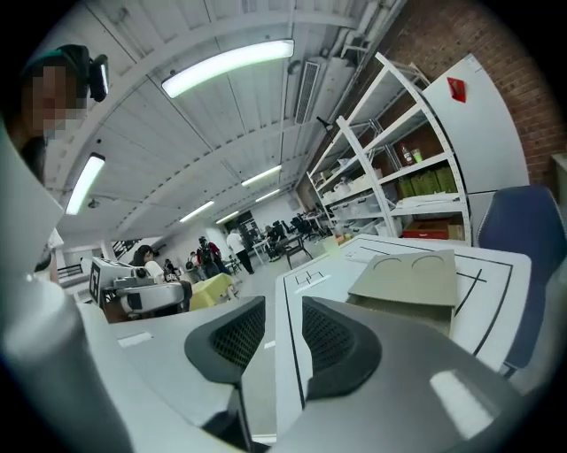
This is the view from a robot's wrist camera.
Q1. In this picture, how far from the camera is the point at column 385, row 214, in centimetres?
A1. Roughly 151 cm

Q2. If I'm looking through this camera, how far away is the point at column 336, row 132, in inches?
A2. Roughly 96 in

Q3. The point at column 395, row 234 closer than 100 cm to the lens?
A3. No

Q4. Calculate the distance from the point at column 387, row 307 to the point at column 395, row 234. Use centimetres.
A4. Roughly 180 cm

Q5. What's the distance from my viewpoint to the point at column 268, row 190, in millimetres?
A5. Roughly 5263 mm

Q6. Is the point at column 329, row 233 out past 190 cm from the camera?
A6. Yes

